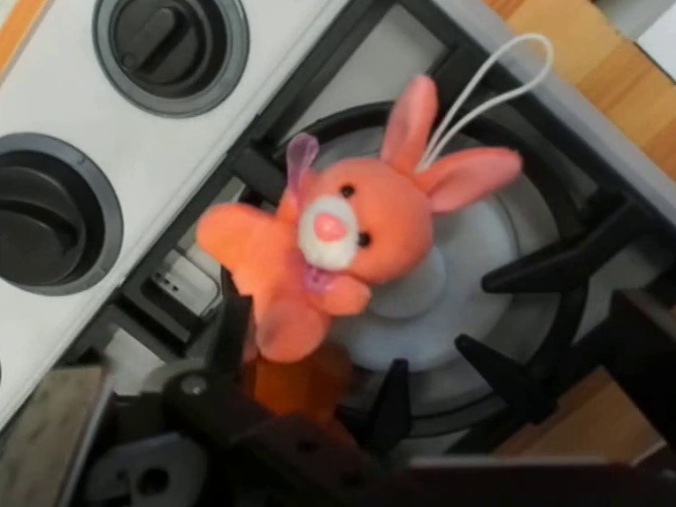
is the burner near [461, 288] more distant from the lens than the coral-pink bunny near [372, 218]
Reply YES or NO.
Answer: YES
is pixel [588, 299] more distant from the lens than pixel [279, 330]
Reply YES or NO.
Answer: YES
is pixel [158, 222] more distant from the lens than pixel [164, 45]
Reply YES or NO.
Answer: YES
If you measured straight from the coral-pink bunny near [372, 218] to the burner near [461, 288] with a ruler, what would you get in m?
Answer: 0.059 m
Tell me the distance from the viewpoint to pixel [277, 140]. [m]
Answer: 0.195 m
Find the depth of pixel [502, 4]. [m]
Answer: 0.196 m
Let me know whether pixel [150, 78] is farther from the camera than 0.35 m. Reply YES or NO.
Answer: NO
